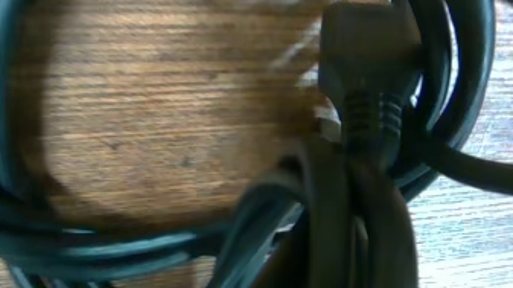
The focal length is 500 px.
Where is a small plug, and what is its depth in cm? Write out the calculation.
Pixel: (370, 60)
Endpoints: (318, 79), (417, 84)
Span in the image = √((417 - 318)² + (84 - 79)²) = 99 px
Physical span ≈ 2.1 cm
Distance = focal length × physical span / span in the image = 500 × 2.1 / 99 = 10.6 cm
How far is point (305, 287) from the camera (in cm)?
7.4
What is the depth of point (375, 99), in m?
0.099
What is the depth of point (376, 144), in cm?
9.6
